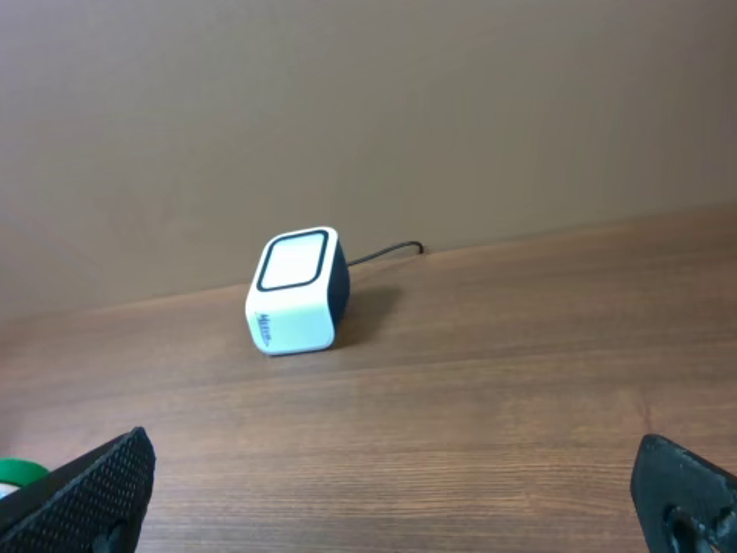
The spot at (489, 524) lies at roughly 28 cm from the camera.
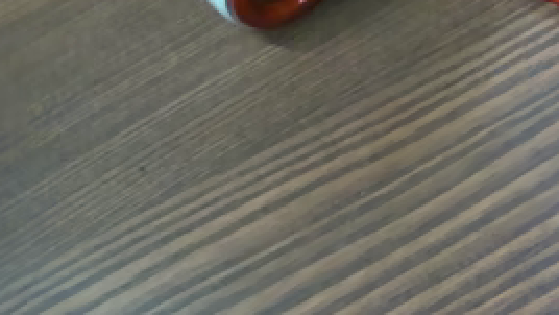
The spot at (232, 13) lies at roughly 24 cm from the camera.
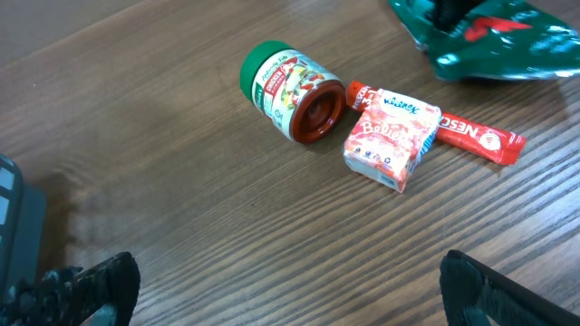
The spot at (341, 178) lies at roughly 25 cm from the camera.
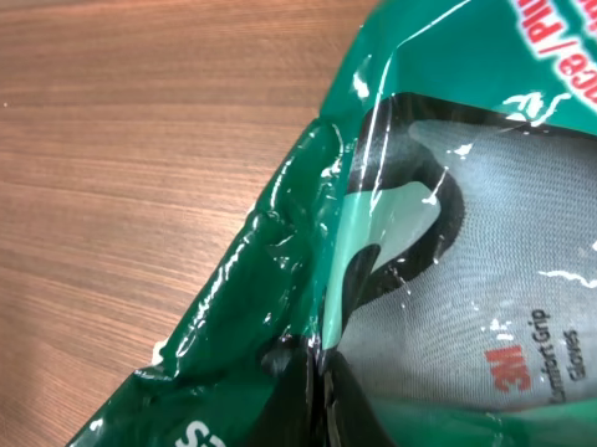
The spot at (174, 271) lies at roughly 25 cm from the camera.
